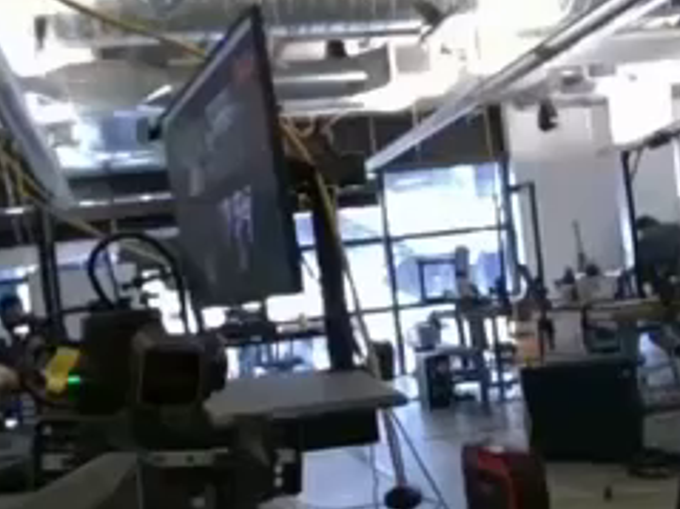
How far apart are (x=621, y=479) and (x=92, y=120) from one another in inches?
140.64

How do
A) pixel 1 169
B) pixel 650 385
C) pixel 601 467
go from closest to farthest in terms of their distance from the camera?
pixel 601 467 < pixel 650 385 < pixel 1 169

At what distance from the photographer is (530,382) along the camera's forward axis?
16.064 ft

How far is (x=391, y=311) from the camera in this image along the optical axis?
5.485 m

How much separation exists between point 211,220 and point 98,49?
386.2 centimetres

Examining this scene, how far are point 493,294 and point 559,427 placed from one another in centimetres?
99.6

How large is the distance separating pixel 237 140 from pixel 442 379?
4.371m

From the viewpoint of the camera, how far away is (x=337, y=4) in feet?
15.289

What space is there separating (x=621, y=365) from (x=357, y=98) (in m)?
2.165

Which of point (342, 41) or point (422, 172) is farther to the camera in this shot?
point (422, 172)

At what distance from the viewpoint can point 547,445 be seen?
15.893 ft

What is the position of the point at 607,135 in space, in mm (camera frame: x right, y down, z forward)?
(1624, -718, 5676)

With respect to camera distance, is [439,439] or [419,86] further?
[419,86]

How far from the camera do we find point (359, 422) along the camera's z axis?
118.8cm

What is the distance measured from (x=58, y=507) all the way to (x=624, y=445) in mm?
4904

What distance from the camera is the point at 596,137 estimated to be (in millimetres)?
5672

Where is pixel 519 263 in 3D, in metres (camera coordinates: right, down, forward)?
(1.075, 0.057, 5.554)

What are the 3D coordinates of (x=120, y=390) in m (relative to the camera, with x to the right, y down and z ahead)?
(-0.157, 0.099, 0.659)

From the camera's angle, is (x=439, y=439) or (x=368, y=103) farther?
(x=368, y=103)

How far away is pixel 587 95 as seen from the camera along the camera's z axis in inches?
223.41

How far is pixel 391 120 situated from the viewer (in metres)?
5.703

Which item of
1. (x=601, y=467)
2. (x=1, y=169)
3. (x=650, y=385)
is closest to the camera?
(x=601, y=467)

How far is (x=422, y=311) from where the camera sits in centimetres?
552.3
